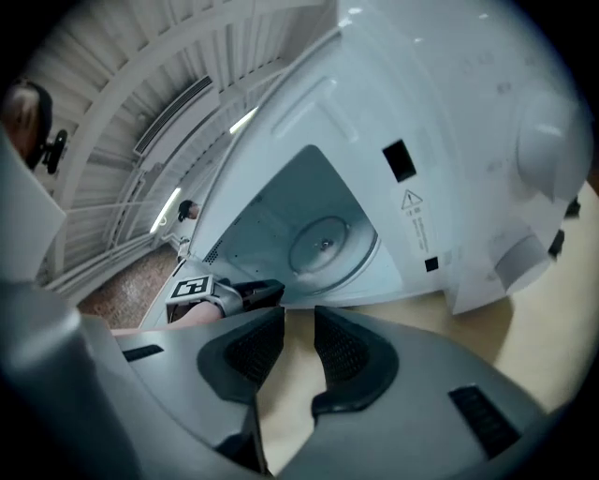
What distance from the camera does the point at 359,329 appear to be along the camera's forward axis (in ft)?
0.22

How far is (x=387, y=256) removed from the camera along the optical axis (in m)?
0.19

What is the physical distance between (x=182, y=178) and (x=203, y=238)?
4232 millimetres

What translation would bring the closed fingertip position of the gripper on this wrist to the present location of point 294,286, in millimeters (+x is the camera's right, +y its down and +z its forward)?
(2, 52, 201)

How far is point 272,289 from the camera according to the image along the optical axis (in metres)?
0.23

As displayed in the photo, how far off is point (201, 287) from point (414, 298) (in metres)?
0.30

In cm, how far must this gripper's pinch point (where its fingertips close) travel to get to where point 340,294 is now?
13.3

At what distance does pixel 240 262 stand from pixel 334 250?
8.43 inches

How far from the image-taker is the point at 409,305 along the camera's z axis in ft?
0.52

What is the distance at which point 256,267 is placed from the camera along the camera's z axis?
33.7 centimetres

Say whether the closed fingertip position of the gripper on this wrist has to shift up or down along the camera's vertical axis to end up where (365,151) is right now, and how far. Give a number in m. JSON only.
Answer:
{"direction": "up", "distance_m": 0.100}

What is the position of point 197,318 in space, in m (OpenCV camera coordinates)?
(-0.109, 0.087, 0.126)

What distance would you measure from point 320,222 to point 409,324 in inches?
12.58

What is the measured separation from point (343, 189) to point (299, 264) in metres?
0.22

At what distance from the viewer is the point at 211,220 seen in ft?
0.49

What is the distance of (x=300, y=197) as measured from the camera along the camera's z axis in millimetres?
381

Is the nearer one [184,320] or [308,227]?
[184,320]

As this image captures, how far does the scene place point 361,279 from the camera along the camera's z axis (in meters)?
0.20

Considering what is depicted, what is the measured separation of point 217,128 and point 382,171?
399.9 centimetres

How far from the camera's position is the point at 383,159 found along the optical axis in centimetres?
6.2

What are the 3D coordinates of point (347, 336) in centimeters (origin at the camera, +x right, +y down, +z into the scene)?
(2.8, 5.3, 6.7)

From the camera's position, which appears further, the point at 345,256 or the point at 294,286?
the point at 294,286

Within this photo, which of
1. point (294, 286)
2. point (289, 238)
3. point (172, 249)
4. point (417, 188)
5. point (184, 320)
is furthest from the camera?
point (172, 249)

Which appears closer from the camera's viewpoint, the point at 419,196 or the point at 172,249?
the point at 419,196

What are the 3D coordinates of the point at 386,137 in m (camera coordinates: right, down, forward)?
(0.043, -0.050, 0.053)

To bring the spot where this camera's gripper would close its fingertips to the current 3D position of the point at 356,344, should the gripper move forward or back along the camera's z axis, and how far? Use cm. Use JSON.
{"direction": "back", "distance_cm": 4.7}

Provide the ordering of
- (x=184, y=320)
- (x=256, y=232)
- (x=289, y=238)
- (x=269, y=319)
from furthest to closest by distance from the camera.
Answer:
(x=289, y=238) > (x=256, y=232) > (x=184, y=320) > (x=269, y=319)
